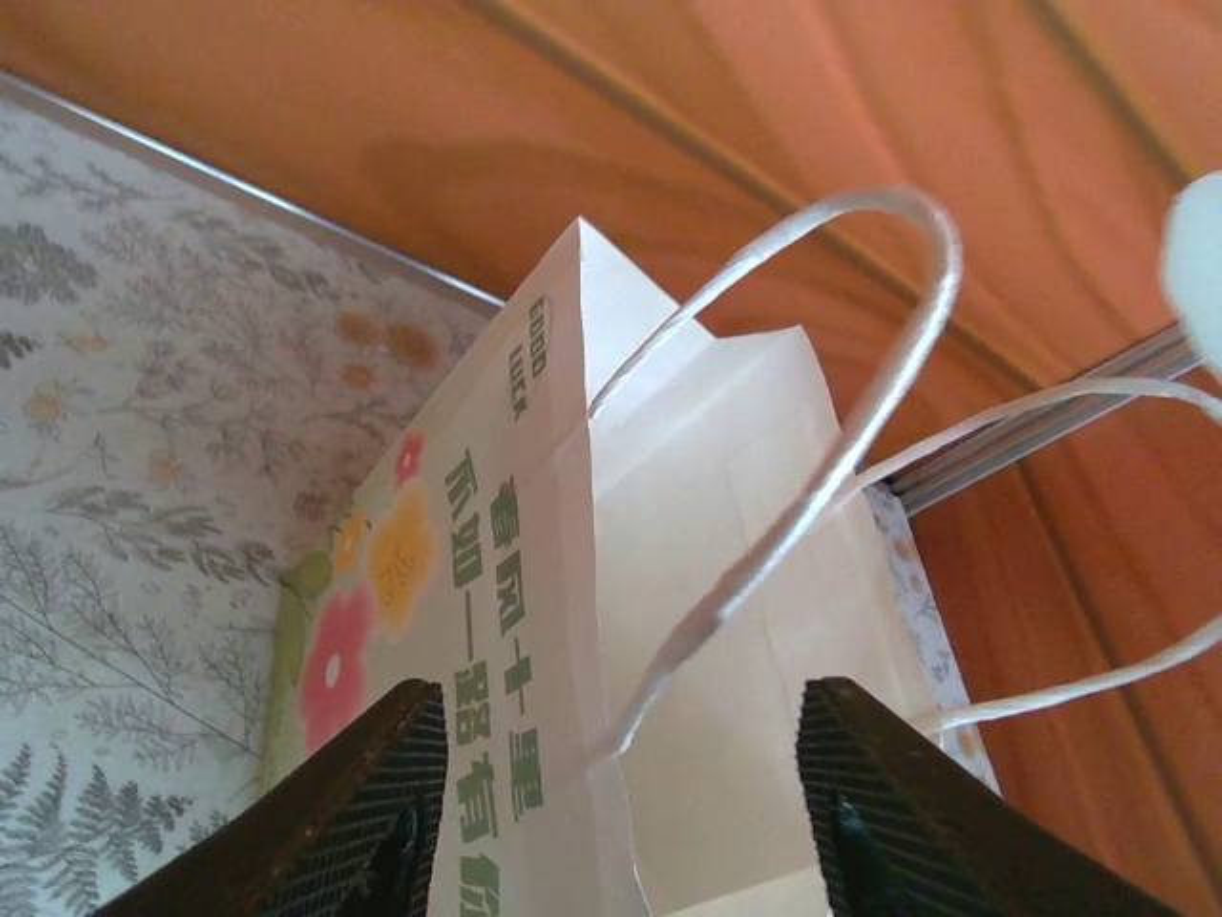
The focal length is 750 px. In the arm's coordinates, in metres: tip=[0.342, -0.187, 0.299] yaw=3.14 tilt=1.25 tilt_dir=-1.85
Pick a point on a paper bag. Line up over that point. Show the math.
Paper bag: at (516, 558)
Going straight down, the gripper lands: below the picture
Gap right in the picture ≈ 0.022 m
Gap up in the picture ≈ 0.066 m
Picture right, in the arm's axes = (cos(yaw), sin(yaw)) = (cos(3.14), sin(3.14)) = (-1.000, 0.002)
Picture up, in the arm's axes = (-sin(yaw), cos(yaw)) = (-0.002, -1.000)
Move = gap right · picture right + gap up · picture up = 0.022 · (-1.000, 0.002) + 0.066 · (-0.002, -1.000) = (-0.022, -0.066) m
Goal = tip + move = (0.342, -0.187) + (-0.022, -0.066) = (0.320, -0.253) m
Length of the move = √((-0.022)² + (-0.066)²) = 0.070 m
Lined up before the move (within 0.02 m)? 0.070 ≥ 0.02, so no
